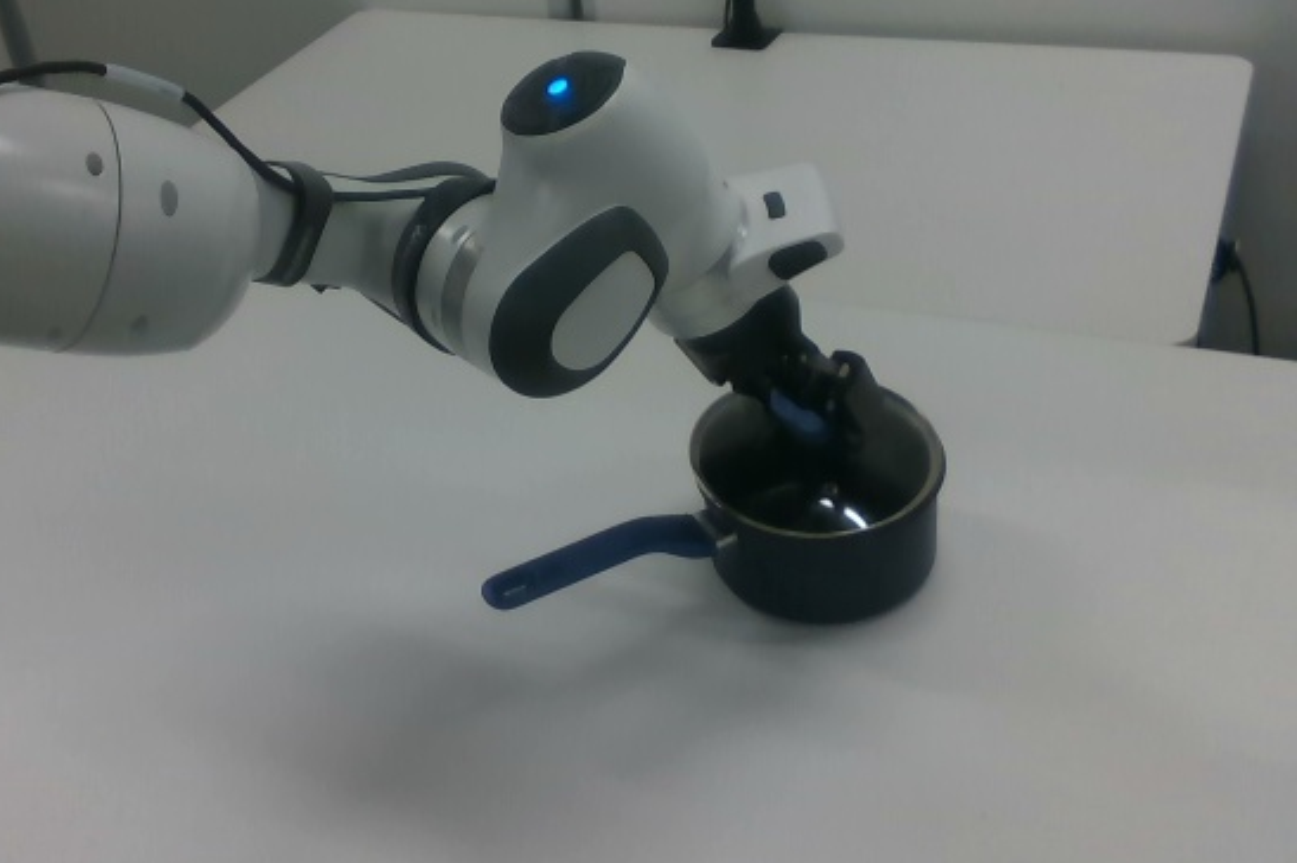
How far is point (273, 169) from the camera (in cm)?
75.0
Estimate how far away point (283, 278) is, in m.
0.774
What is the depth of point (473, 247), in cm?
75.7
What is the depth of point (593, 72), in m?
0.739
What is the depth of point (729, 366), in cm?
87.2
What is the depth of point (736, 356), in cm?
86.3
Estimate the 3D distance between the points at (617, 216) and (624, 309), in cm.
4.9
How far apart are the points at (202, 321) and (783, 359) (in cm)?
39.7
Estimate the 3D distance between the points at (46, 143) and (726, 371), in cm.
44.9
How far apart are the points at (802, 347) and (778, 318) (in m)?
0.034
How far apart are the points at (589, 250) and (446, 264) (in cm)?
8.1
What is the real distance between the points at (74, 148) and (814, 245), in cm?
41.3
